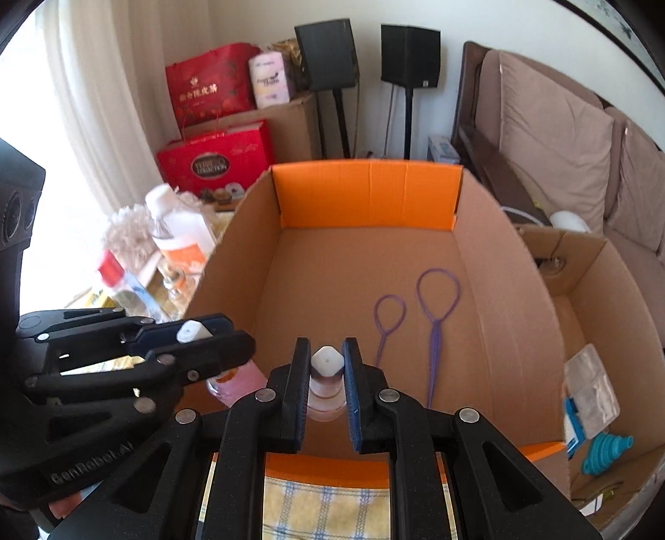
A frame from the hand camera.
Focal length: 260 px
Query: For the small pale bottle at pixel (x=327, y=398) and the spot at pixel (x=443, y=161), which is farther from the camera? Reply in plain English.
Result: Measured from the camera, the farther of the small pale bottle at pixel (x=327, y=398) and the spot at pixel (x=443, y=161) is the spot at pixel (x=443, y=161).
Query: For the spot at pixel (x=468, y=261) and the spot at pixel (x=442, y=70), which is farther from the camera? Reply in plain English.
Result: Measured from the camera, the farther of the spot at pixel (x=468, y=261) and the spot at pixel (x=442, y=70) is the spot at pixel (x=442, y=70).
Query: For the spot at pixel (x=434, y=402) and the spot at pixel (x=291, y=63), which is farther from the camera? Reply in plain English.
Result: Measured from the camera, the farther of the spot at pixel (x=434, y=402) and the spot at pixel (x=291, y=63) is the spot at pixel (x=291, y=63).
